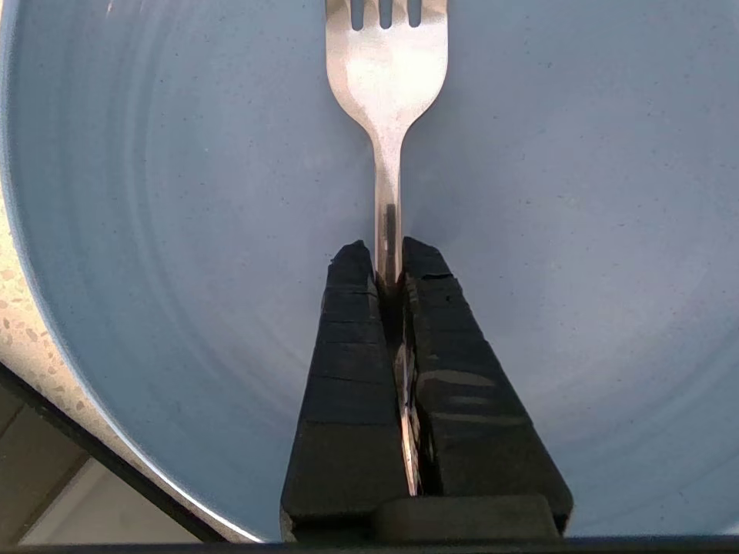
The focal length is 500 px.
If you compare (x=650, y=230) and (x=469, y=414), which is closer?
(x=469, y=414)

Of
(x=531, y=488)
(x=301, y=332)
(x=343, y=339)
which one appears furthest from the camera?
(x=301, y=332)

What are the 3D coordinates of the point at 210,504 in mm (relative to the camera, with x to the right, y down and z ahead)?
(-41, 59, 126)

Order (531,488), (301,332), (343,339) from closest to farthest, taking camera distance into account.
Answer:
(531,488) → (343,339) → (301,332)

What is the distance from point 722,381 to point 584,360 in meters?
0.03

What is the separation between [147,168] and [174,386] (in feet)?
0.18

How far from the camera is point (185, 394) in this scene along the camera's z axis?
13.0 centimetres

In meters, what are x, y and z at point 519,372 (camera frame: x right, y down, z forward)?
(0.040, 0.026, 0.137)

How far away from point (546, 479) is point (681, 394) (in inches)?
3.24

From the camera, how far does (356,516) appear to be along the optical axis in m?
0.06

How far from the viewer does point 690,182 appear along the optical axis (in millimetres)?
118

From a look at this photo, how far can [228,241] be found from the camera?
0.419 feet

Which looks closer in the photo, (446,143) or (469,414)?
(469,414)

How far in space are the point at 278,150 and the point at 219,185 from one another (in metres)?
0.02

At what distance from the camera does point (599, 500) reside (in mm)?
129

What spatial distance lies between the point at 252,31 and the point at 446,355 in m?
0.08

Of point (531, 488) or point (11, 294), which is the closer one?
point (531, 488)

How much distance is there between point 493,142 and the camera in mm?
118

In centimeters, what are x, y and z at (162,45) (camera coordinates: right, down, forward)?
(-4.6, -5.2, 10.9)

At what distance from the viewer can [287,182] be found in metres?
0.12

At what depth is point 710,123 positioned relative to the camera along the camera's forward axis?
0.373 ft

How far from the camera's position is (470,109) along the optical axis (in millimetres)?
116

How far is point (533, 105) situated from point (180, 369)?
0.357 ft
